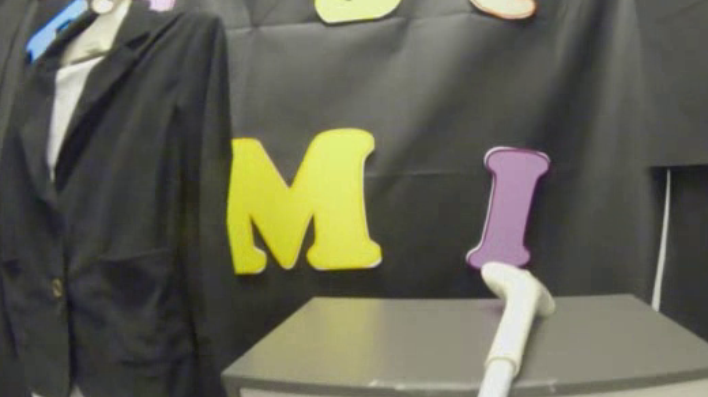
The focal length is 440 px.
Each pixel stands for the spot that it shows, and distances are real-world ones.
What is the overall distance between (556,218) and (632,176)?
0.20 m

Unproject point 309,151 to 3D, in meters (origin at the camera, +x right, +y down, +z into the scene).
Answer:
(-0.093, -0.109, 0.890)

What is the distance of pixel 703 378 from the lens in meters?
0.26

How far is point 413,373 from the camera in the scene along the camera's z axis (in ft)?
1.21

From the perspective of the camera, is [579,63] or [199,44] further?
[579,63]

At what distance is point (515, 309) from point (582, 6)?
80.5 cm

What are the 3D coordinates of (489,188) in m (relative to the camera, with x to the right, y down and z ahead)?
(0.270, -0.025, 0.855)

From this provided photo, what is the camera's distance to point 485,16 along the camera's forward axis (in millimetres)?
839

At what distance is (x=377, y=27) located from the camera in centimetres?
88.6

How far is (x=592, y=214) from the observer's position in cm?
81.6

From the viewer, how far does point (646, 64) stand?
76.7cm

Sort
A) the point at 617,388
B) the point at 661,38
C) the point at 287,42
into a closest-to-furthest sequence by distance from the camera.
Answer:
the point at 617,388
the point at 661,38
the point at 287,42

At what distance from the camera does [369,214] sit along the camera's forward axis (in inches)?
34.61

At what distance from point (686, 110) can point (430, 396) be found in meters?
0.73

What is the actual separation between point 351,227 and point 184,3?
848 mm

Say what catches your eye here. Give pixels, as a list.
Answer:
- white shirt [71, 102]

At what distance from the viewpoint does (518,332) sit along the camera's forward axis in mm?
388
